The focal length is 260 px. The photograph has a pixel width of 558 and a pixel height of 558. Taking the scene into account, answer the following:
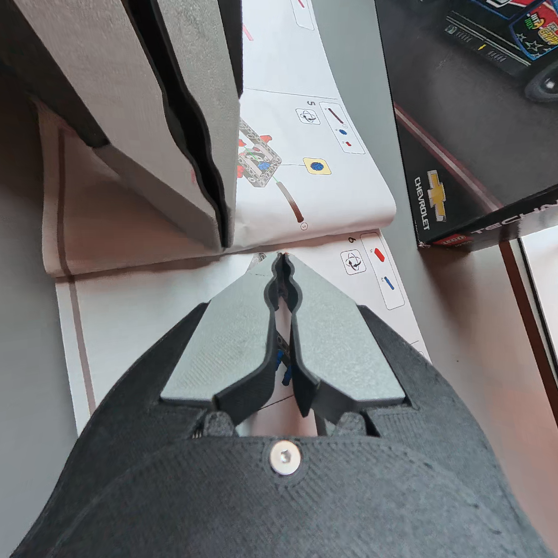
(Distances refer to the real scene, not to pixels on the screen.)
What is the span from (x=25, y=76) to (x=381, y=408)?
0.12 meters

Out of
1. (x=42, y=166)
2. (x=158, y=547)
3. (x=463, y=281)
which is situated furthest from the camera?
(x=463, y=281)

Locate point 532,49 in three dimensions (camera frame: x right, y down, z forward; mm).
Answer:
(144, -130, 144)

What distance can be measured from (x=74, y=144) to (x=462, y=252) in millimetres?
283

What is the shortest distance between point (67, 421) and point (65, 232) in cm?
8.2

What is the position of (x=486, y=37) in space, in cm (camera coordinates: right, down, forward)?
(13.6, -15.8, 16.7)

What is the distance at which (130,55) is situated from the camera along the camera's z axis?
0.254 feet

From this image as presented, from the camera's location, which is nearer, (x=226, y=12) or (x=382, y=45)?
(x=226, y=12)

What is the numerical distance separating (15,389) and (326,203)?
17.3cm

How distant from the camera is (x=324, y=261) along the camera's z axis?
16.5cm

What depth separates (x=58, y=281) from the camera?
118 mm

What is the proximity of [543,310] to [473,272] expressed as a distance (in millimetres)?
92

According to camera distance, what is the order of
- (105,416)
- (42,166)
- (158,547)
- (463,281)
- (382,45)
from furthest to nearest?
(382,45), (463,281), (42,166), (105,416), (158,547)

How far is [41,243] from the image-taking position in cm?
12.0

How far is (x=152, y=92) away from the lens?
0.08 meters

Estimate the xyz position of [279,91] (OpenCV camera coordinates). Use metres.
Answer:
(0.002, -0.133, 0.185)

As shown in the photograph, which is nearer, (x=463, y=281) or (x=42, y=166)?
(x=42, y=166)

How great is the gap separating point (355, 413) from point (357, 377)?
11 millimetres

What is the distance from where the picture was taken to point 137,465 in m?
0.05

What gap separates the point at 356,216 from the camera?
0.17m

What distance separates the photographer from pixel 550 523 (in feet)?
0.60

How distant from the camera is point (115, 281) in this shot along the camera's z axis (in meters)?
0.12
